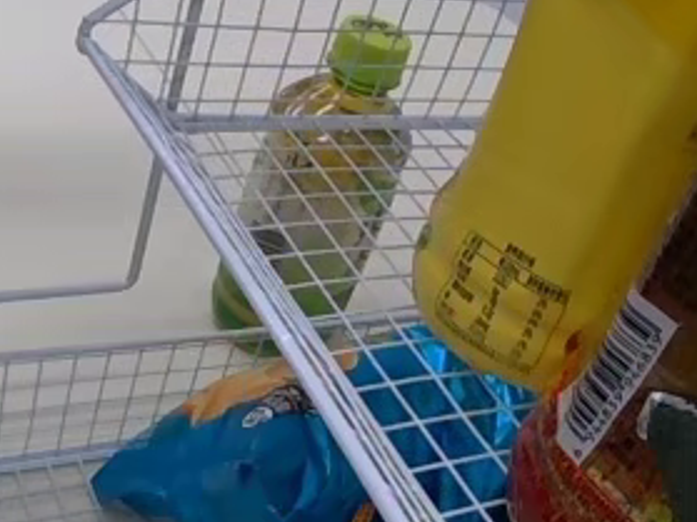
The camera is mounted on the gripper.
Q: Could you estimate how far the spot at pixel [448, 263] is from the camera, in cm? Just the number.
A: 22.0
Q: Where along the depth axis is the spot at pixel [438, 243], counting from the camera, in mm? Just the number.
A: 225
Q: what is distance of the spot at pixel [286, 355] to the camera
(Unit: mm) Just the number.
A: 176
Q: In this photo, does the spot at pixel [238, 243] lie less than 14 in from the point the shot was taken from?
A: Yes.
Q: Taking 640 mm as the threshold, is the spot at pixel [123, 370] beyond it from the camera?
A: No.
